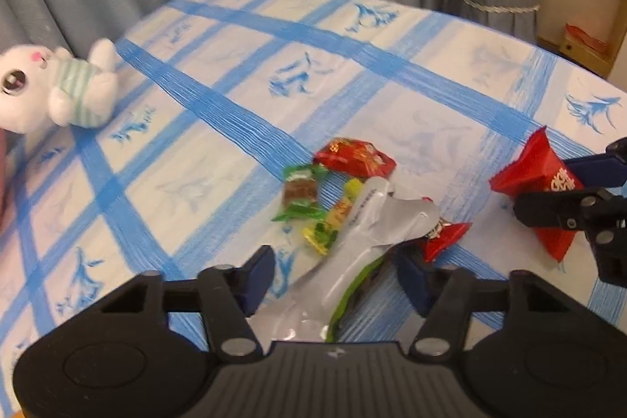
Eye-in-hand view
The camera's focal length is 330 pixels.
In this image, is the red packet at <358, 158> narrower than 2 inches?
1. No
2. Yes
2
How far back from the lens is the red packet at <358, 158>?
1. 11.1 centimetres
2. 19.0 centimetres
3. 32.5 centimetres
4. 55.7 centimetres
2
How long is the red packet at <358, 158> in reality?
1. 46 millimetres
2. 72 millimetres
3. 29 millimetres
1
